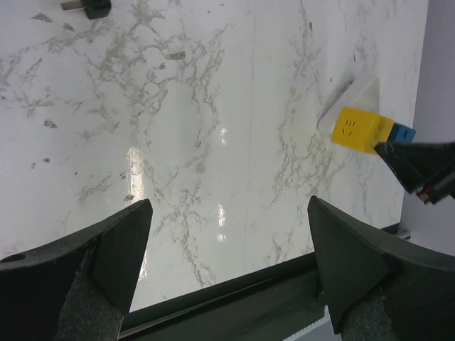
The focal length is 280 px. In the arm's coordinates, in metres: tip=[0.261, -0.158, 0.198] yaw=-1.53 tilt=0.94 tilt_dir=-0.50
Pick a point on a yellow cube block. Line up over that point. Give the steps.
Yellow cube block: pixel (359, 129)
Going straight down, the gripper lands at: (130, 173)
Offset right in the image: about 0.311 m
Offset up in the image: about 0.049 m
Image right, in the arm's axes = (cos(yaw), sin(yaw)) = (cos(-1.53), sin(-1.53)) = (0.041, -0.999)
Image up, in the arm's axes = (-sin(yaw), cos(yaw)) = (0.999, 0.041)
Move = offset right * image right + offset up * image up = 0.311 * (0.041, -0.999) + 0.049 * (0.999, 0.041) = (0.062, -0.309) m
New position = tip + move = (0.261, -0.158) + (0.062, -0.309) = (0.323, -0.467) m
Distance to move = sqrt(0.062^2 + (-0.309)^2) = 0.315 m
Lined up before moving (within 0.02 m)? 0.315 >= 0.02, so no
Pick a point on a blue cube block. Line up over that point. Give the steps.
Blue cube block: pixel (402, 133)
Going straight down, the gripper lands at: (130, 173)
Offset right in the image: about 0.405 m
Offset up in the image: about 0.045 m
Image right, in the arm's axes = (cos(yaw), sin(yaw)) = (cos(-1.53), sin(-1.53)) = (0.041, -0.999)
Image up, in the arm's axes = (-sin(yaw), cos(yaw)) = (0.999, 0.041)
Move = offset right * image right + offset up * image up = 0.405 * (0.041, -0.999) + 0.045 * (0.999, 0.041) = (0.062, -0.403) m
New position = tip + move = (0.261, -0.158) + (0.062, -0.403) = (0.323, -0.561) m
Distance to move = sqrt(0.062^2 + (-0.403)^2) = 0.408 m
Lined up before moving (within 0.02 m)? 0.408 >= 0.02, so no
